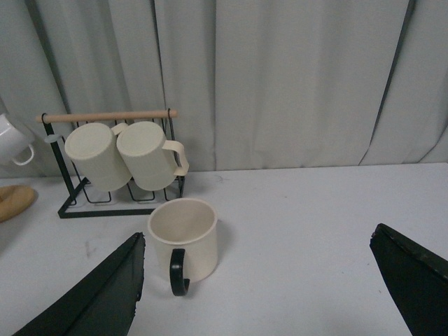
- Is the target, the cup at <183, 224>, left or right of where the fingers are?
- left
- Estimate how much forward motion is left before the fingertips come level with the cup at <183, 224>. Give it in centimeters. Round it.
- roughly 26 centimeters
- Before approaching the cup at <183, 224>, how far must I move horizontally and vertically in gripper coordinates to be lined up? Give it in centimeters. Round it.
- left by 7 centimeters, then down by 22 centimeters
